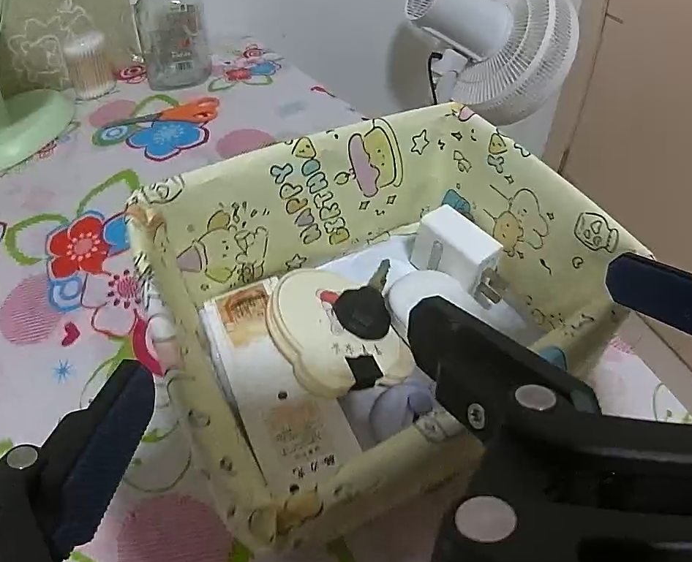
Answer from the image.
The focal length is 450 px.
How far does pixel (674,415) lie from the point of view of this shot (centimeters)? Pixel (674,415) sits about 21.8 cm away.
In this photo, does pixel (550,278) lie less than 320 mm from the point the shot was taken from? yes
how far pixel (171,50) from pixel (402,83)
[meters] 0.522 m
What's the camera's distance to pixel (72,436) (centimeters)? Depth: 7.9 cm.
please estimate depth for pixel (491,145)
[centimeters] Somewhere near 23.2 cm.
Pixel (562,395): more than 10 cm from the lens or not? no
